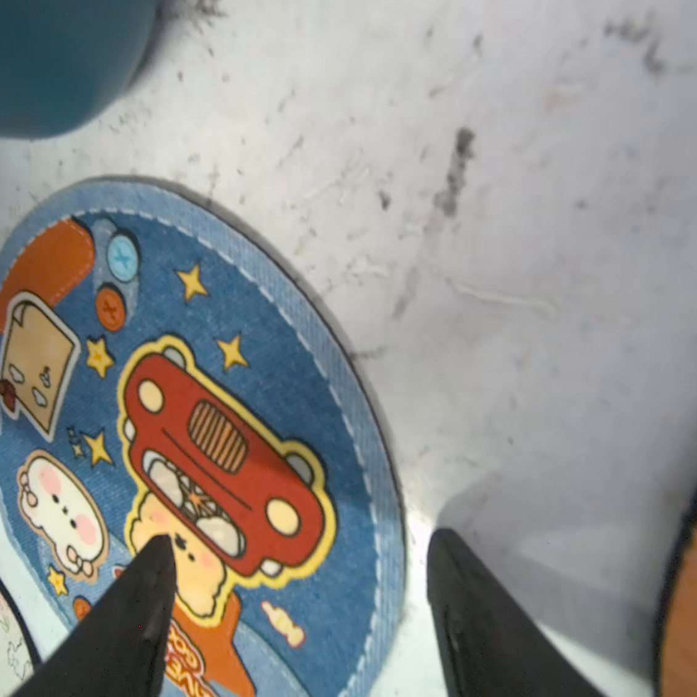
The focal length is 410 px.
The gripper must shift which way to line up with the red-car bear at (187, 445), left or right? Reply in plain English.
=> Easy: left.
